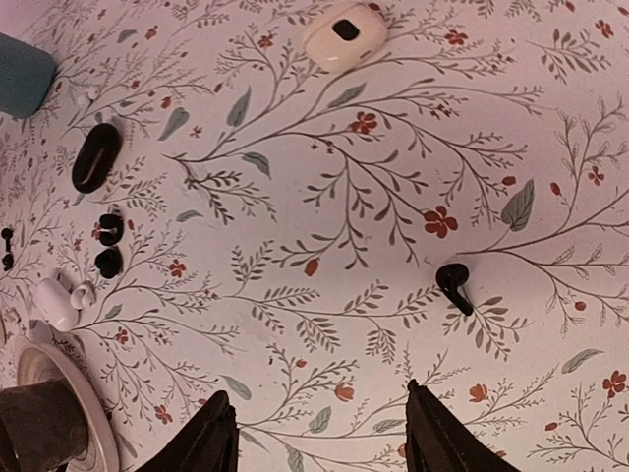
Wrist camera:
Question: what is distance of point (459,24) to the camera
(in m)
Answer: Maybe 0.18 meters.

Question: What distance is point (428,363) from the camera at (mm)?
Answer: Maybe 176 millimeters.

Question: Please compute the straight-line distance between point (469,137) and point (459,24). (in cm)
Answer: approx 9 centimeters

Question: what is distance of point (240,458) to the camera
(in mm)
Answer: Point (240,458) sits about 203 millimeters away.

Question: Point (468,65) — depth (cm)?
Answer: Point (468,65) sits about 18 centimeters away.

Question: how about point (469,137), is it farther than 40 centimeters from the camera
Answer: No.

